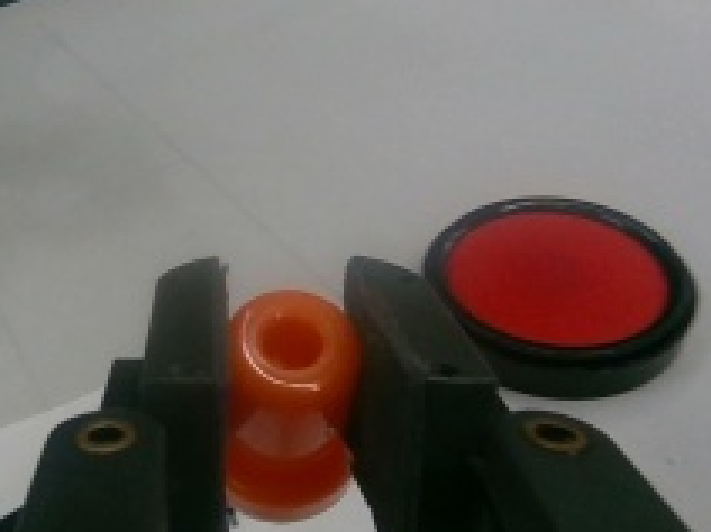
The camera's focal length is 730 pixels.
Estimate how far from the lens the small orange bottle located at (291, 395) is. Approx. 9.0 cm
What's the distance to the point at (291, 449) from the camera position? Approx. 9.3 cm
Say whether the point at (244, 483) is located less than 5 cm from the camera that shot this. No
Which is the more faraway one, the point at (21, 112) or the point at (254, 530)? The point at (21, 112)
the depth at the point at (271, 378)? Approx. 9.0 cm
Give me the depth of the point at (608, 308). Approx. 20.2 cm
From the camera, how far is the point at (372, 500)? Approx. 8.8 cm
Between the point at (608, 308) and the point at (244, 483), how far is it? Approx. 13.5 cm
